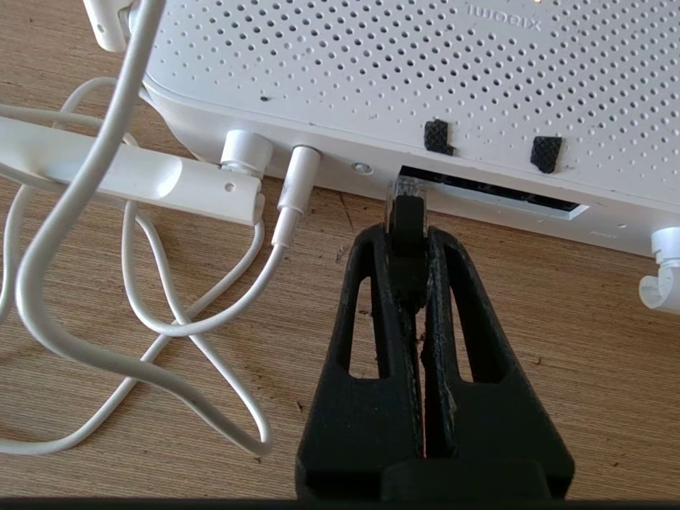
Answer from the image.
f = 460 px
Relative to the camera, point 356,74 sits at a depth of 12.3 cm.
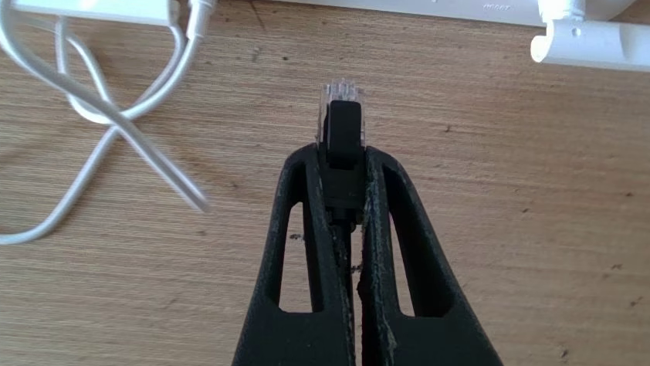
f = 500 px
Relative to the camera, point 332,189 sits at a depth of 11.5 cm.
